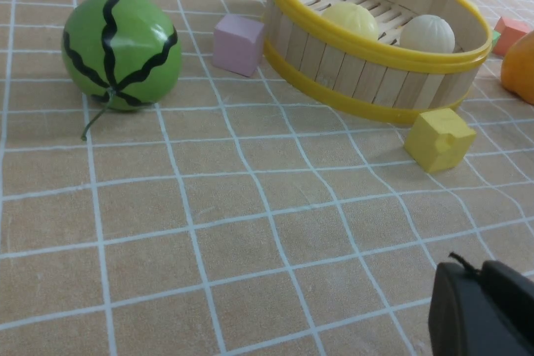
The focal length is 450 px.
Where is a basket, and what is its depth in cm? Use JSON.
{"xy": [384, 82], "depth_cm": 35.6}
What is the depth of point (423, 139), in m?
0.341
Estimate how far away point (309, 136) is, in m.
0.340
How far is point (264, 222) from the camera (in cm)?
26.9
